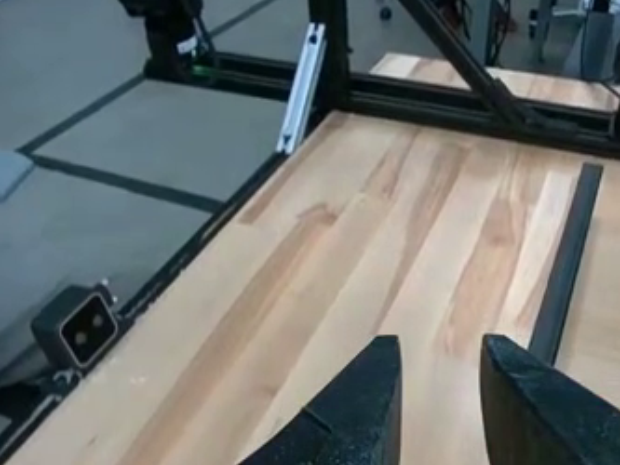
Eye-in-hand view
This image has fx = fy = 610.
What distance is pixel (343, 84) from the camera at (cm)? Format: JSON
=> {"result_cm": 76.6}
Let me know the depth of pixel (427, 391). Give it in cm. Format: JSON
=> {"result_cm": 42.8}
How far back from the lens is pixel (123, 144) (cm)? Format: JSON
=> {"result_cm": 260.0}
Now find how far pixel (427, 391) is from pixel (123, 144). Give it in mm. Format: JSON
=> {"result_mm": 2369}
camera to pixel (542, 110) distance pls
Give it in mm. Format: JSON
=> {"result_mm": 706}
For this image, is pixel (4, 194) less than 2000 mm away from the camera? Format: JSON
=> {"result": true}
